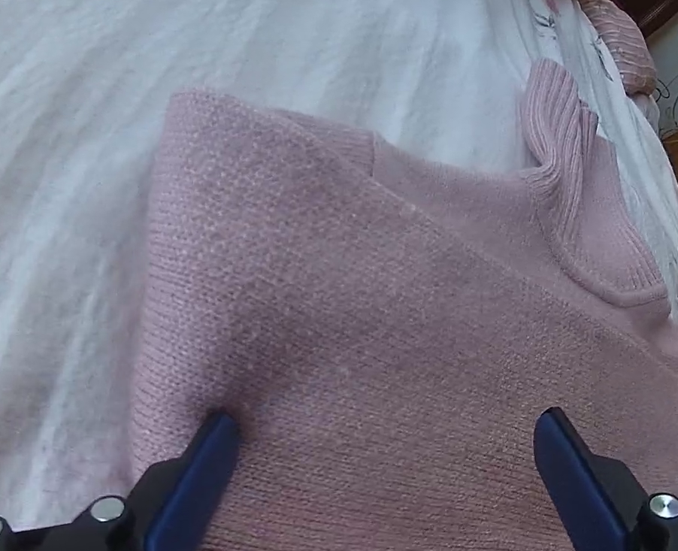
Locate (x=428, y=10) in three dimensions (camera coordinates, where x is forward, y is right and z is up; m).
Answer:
(0.297, 0.061, 0.197)

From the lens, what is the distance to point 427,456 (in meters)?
0.142

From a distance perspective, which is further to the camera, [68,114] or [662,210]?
[662,210]

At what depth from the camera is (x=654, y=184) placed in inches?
21.92

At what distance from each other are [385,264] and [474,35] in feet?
0.865

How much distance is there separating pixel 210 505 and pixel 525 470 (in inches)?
5.06

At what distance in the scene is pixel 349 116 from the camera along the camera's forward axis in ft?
0.670

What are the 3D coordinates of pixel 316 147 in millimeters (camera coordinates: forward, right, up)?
(148, -8, 42)

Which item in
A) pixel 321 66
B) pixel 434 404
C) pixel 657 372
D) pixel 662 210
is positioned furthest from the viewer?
pixel 662 210

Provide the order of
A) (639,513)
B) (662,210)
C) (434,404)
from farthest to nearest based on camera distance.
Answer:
(662,210)
(434,404)
(639,513)

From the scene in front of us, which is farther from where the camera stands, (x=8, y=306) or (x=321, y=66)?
(x=321, y=66)

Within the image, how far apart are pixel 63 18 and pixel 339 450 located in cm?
18.6

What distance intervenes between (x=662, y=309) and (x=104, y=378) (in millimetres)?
373

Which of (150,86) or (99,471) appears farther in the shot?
(150,86)

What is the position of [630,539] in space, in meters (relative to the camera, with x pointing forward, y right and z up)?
(0.060, 0.050, -0.047)

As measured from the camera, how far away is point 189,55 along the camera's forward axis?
0.166m

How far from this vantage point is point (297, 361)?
0.417 ft

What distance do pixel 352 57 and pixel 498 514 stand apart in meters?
0.223

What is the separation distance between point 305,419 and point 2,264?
0.317 feet

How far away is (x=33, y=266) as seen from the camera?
10.8cm

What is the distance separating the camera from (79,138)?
0.128m

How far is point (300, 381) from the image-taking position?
12.7cm

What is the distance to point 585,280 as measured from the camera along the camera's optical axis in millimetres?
250
